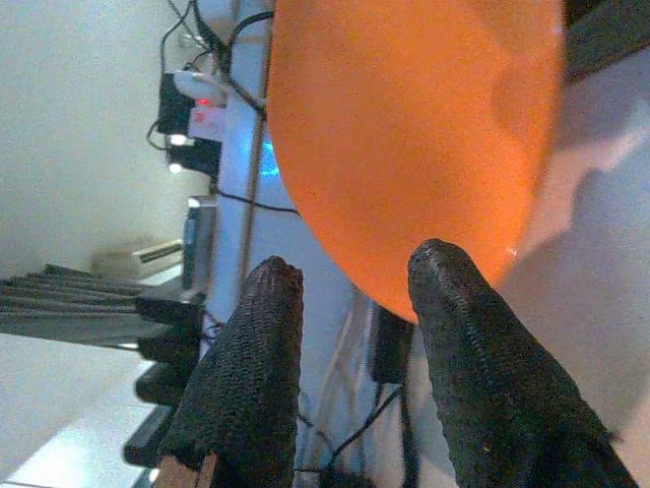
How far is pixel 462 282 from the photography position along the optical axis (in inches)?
3.12

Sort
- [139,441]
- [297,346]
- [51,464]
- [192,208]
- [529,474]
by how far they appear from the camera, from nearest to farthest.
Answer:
[529,474]
[297,346]
[192,208]
[139,441]
[51,464]

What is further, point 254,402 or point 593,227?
point 593,227

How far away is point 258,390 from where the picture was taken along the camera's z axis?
0.063 meters

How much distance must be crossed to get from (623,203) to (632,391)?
0.200 ft

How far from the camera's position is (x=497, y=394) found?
6.1cm

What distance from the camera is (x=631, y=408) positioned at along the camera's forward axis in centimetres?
11.9

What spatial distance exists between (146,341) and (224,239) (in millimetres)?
215

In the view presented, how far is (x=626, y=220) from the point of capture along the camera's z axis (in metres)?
0.135

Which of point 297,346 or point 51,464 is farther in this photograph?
point 51,464

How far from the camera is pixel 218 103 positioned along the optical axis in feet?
1.660

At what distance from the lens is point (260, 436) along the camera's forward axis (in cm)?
6.0

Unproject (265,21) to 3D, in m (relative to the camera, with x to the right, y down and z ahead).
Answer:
(-0.070, -0.249, 0.451)

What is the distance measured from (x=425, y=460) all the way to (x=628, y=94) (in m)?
0.294

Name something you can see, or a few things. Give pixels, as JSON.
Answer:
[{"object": "plate", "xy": [406, 133]}]

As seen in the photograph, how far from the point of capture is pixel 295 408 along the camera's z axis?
0.072 m

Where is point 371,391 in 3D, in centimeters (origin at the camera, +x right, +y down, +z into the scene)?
(5.2, 18.0, 50.2)

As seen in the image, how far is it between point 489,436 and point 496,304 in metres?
0.022
